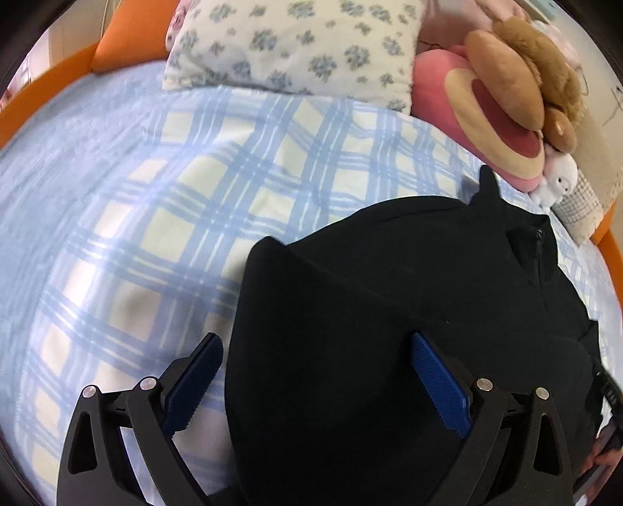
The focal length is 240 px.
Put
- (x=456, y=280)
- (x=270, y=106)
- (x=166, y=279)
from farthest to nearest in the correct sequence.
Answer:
(x=270, y=106) > (x=456, y=280) > (x=166, y=279)

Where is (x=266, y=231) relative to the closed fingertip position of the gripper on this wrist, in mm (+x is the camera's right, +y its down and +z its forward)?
(-29, -59, 17)

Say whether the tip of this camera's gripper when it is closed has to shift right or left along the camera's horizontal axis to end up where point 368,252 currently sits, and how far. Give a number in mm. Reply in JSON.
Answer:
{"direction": "right", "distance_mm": 33}

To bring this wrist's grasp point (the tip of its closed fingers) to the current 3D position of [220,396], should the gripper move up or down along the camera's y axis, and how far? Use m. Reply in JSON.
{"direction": "down", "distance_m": 0.028}

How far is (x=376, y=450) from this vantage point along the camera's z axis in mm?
94

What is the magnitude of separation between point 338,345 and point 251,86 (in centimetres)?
34.3

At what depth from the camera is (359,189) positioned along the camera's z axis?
0.185 metres

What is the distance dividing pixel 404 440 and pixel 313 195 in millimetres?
172

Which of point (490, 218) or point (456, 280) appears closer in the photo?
point (456, 280)

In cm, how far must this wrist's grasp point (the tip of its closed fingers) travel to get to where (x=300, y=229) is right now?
6.7

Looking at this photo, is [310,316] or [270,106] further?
[270,106]

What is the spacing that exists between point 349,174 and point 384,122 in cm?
10.5

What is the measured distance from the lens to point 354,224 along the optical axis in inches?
6.01

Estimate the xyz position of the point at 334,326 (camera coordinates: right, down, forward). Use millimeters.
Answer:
(10, 28, 113)

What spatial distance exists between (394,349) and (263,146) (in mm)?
166

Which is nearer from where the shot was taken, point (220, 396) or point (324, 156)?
point (220, 396)

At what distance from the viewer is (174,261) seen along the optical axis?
120 mm

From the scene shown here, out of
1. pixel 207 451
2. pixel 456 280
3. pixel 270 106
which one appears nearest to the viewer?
pixel 207 451

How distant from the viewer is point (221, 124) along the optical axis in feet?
0.522

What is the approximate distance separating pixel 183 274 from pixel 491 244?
230 millimetres

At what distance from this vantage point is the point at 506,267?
15.6 cm

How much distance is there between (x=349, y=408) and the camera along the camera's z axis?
0.102m

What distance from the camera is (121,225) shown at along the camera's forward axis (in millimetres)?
119

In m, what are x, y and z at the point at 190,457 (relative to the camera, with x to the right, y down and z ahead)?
(-0.061, 0.094, 0.079)

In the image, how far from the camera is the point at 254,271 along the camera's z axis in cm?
11.4

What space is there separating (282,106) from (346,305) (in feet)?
0.563

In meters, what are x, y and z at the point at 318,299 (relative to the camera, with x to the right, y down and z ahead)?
(0.002, 0.015, 0.115)
